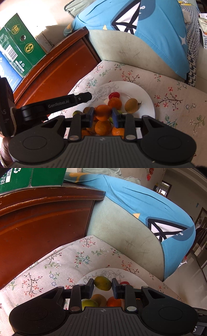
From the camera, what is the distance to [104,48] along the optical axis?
0.319m

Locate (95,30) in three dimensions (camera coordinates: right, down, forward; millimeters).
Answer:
(-23, -180, 271)

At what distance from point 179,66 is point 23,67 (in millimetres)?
411

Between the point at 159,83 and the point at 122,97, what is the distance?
0.298 feet

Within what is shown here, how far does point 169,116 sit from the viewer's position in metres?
0.136

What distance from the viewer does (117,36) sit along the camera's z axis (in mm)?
220

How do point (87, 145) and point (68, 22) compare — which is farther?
point (68, 22)

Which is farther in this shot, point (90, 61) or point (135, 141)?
point (90, 61)

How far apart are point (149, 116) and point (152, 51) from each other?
0.146 meters

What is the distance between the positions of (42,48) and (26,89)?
144mm

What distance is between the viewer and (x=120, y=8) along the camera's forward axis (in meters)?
0.142

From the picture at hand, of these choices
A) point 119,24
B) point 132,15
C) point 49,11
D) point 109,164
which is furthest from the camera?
point 49,11

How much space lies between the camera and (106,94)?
248 mm

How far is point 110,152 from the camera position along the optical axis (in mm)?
44

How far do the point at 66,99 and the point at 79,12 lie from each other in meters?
0.543

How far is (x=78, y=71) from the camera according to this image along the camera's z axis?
36.0 cm

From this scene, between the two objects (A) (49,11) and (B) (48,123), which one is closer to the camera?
(B) (48,123)

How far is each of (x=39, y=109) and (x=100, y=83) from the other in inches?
8.54

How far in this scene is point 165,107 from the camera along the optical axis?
0.151 metres

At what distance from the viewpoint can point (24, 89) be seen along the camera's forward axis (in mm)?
248

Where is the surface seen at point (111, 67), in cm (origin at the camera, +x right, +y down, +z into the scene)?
(3.2, -6.2, 31.0)

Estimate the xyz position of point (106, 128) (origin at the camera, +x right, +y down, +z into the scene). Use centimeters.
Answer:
(0.7, 7.6, 16.3)

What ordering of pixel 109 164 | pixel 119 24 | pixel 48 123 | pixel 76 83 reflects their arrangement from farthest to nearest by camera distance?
1. pixel 76 83
2. pixel 119 24
3. pixel 48 123
4. pixel 109 164
